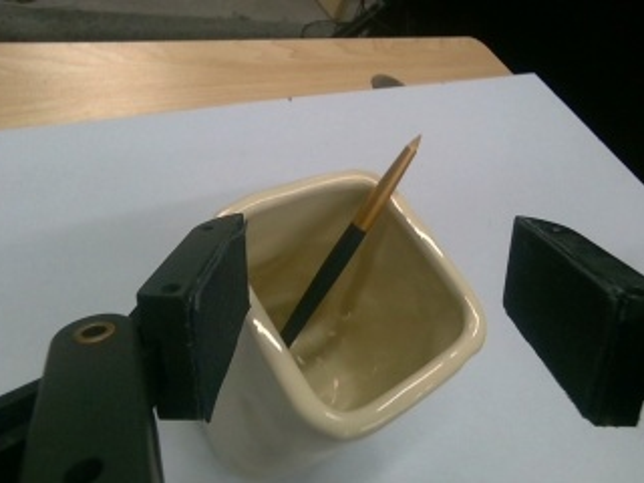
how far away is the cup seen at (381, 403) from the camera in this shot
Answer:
12 cm
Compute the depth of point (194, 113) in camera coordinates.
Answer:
31 cm
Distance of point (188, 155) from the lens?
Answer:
29 cm
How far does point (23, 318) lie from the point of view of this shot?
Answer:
20 cm
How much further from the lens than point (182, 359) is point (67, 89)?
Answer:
24 cm
